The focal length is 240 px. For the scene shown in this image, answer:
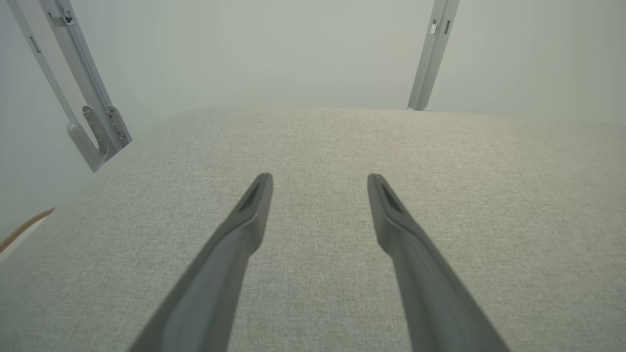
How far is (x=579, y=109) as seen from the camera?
765 millimetres

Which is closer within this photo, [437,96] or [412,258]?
[412,258]

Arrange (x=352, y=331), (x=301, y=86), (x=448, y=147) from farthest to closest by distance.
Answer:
(x=301, y=86)
(x=448, y=147)
(x=352, y=331)

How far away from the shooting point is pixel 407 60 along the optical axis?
2.108 feet

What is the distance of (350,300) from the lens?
16.8 cm

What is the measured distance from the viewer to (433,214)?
0.227 meters

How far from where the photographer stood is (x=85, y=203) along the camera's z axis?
23.6 centimetres

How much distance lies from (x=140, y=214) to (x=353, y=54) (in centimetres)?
59.9

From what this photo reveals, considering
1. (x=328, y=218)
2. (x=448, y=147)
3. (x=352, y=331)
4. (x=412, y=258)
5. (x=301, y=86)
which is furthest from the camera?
(x=301, y=86)

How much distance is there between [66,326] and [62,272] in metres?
0.051

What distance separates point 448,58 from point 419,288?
2.457ft

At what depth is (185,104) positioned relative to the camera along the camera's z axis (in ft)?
2.329

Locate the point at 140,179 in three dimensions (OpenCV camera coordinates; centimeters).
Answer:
(-19.7, 1.1, 26.4)

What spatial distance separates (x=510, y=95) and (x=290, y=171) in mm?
818

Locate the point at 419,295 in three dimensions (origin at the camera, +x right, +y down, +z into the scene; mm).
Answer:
(29, 34, 64)

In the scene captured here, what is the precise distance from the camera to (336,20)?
57.5 cm

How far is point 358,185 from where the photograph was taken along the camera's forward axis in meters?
0.256

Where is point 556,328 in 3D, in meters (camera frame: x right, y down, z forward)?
(0.168, 0.111, 0.154)

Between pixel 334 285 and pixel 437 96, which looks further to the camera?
pixel 437 96

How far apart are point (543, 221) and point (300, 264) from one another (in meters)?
0.237

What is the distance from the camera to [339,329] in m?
0.155

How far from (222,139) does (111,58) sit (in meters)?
0.568

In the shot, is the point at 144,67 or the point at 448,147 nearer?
the point at 448,147
